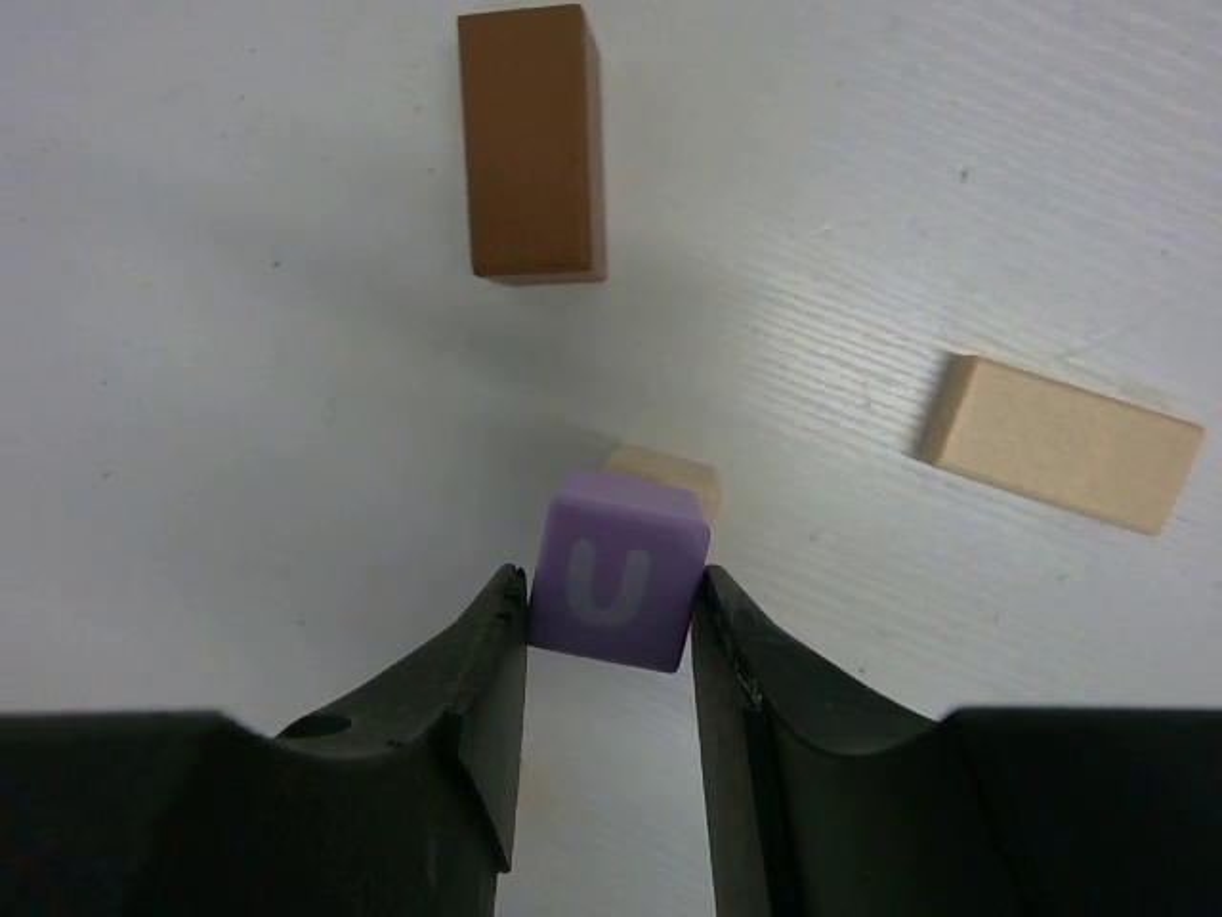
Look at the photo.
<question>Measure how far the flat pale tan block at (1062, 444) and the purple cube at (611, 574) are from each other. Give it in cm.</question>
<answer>roughly 12.1 centimetres</answer>
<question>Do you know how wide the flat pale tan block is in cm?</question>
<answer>roughly 2.9 centimetres</answer>
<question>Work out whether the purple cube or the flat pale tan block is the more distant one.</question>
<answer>the flat pale tan block</answer>
